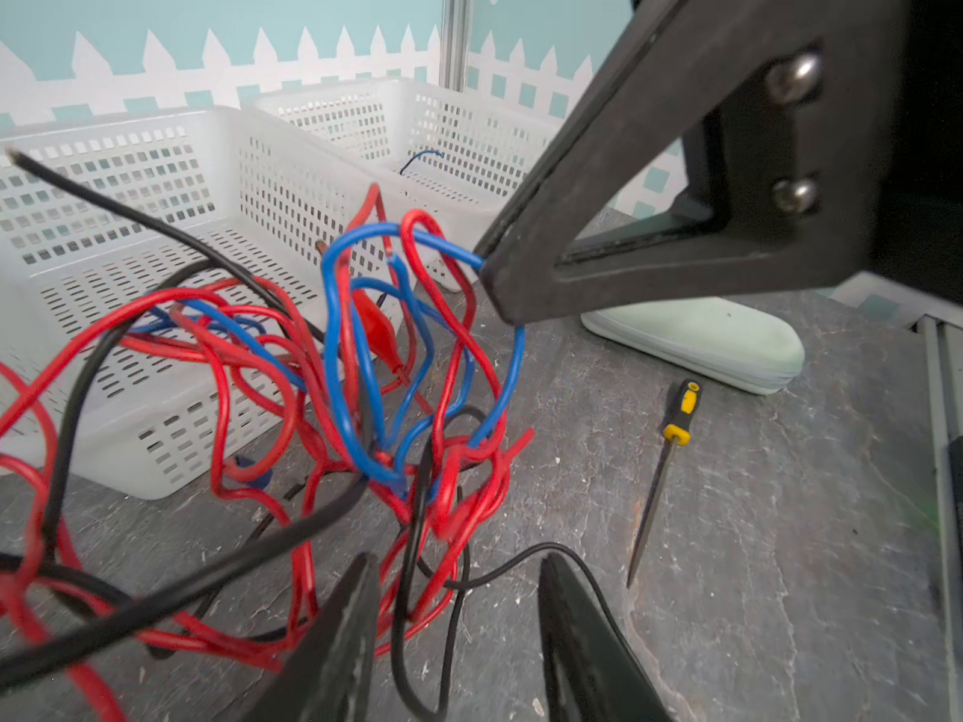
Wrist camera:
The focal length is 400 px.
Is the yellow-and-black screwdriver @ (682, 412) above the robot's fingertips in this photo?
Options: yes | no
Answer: yes
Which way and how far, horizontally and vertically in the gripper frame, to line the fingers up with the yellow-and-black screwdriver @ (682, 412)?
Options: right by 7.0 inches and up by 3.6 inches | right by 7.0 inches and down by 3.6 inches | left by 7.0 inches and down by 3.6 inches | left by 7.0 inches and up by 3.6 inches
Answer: right by 7.0 inches and down by 3.6 inches
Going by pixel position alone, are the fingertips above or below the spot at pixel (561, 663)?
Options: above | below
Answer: above
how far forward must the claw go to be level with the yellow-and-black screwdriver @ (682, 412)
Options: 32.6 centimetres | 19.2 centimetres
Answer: 19.2 centimetres
